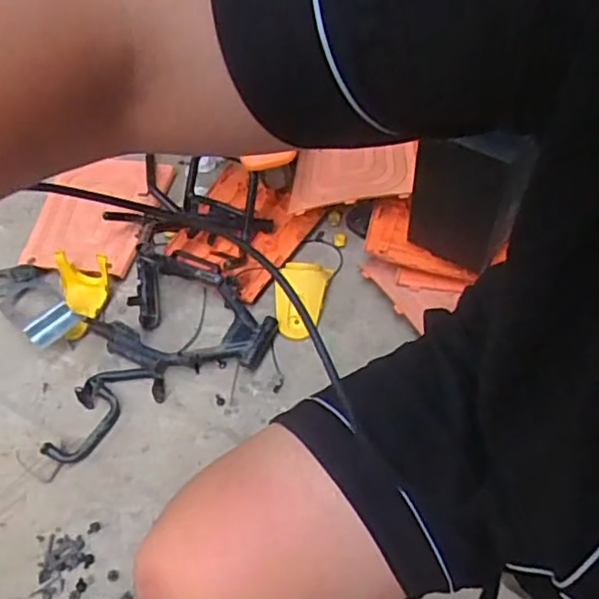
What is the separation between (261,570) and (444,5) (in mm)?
357

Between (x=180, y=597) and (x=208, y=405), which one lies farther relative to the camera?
(x=208, y=405)

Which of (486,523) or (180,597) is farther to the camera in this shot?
(486,523)

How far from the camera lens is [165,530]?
0.432 m

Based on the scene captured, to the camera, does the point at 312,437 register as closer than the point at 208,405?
Yes

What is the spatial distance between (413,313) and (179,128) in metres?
0.933

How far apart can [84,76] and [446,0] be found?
0.139 m

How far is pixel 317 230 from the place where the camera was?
127.5 cm

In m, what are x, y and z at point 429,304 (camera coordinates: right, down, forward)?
(0.246, 0.010, 1.152)

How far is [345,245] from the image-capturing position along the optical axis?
4.165 feet

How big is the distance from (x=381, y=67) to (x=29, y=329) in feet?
3.416

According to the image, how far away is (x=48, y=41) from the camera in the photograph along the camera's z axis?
0.702ft

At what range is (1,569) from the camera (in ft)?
3.046

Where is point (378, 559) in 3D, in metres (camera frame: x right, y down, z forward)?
(0.057, 0.190, 0.446)

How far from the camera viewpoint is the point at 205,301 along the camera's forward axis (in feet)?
3.908

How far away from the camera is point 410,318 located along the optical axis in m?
1.142

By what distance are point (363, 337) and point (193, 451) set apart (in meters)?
0.363

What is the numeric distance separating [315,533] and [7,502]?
2.495ft

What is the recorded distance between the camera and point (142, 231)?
111.9cm

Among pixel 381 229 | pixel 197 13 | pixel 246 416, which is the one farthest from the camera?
pixel 381 229

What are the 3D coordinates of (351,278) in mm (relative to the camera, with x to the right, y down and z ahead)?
(102, -41, 1202)

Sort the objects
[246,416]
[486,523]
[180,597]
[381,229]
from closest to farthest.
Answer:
[180,597], [486,523], [246,416], [381,229]

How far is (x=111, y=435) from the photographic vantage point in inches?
41.05
